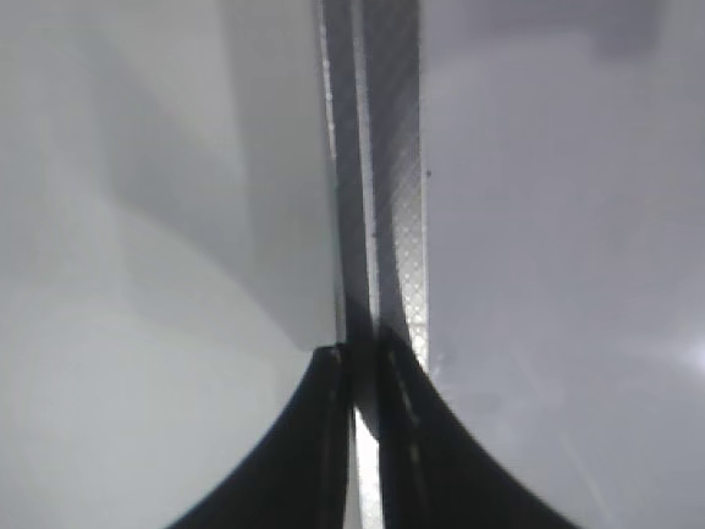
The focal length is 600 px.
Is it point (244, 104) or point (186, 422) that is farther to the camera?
point (186, 422)

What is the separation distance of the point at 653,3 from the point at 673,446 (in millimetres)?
119

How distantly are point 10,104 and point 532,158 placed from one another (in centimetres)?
10.5

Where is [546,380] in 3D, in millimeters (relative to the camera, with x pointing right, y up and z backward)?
(49, -29, -155)

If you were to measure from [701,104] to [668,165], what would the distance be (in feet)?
0.046

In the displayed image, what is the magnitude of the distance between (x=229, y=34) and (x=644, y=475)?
0.161 meters

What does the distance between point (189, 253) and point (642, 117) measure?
101 mm

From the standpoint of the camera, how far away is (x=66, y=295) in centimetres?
13.5

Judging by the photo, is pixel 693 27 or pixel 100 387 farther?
pixel 100 387

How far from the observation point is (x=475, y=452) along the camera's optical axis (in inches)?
3.23

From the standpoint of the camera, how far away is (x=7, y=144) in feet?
0.393

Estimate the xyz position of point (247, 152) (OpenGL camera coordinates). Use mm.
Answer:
(-22, 24, -125)

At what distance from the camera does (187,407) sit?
0.152 m

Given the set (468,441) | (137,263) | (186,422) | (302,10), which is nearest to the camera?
(468,441)

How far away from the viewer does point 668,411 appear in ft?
0.540

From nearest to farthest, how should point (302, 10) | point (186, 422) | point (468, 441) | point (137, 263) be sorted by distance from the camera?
point (468, 441) < point (302, 10) < point (137, 263) < point (186, 422)

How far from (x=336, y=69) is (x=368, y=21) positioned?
0.034 feet

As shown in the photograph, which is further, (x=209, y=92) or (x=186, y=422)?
(x=186, y=422)

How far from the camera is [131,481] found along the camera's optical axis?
160mm

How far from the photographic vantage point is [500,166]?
126mm

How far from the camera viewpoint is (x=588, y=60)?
0.119 metres

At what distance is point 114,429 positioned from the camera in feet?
0.500

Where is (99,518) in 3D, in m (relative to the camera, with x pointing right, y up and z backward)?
(-0.067, -0.067, -0.164)
